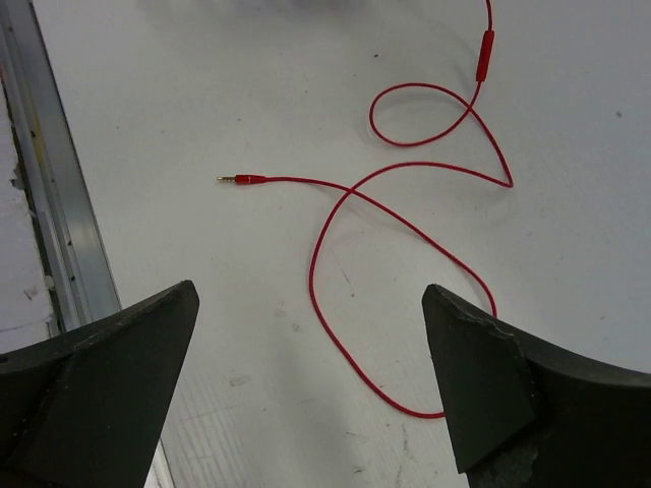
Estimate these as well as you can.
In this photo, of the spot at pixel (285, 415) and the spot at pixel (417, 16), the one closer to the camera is the spot at pixel (285, 415).
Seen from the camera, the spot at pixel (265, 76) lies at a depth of 0.369 meters.
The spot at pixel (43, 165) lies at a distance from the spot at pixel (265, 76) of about 0.202 meters.
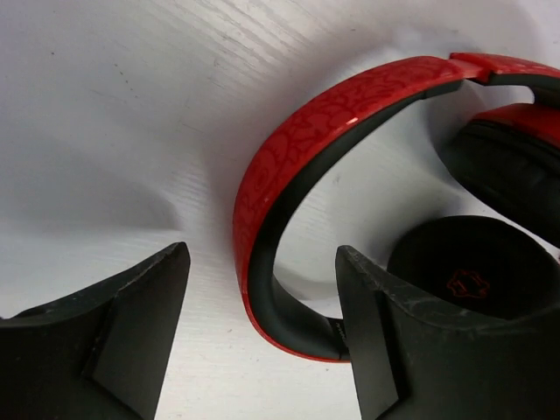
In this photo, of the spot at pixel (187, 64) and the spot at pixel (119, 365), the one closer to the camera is the spot at pixel (119, 365).
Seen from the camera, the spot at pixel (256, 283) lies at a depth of 0.146 meters.
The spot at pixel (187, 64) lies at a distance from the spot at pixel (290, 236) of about 0.102 meters.
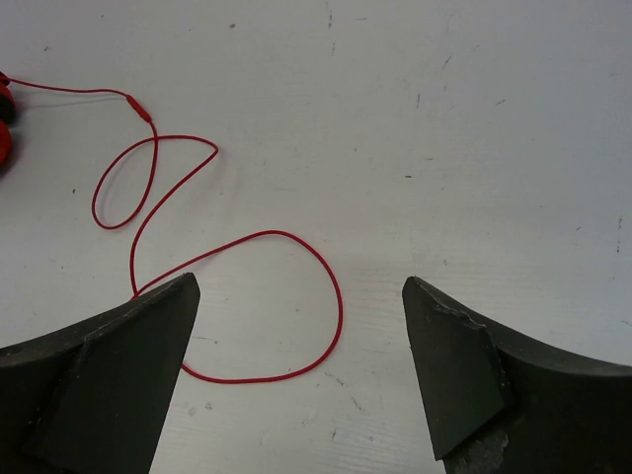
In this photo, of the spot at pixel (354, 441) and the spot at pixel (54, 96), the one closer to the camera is the spot at pixel (354, 441).
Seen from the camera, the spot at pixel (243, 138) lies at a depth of 0.360 meters.
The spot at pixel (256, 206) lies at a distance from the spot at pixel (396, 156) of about 0.124 meters.
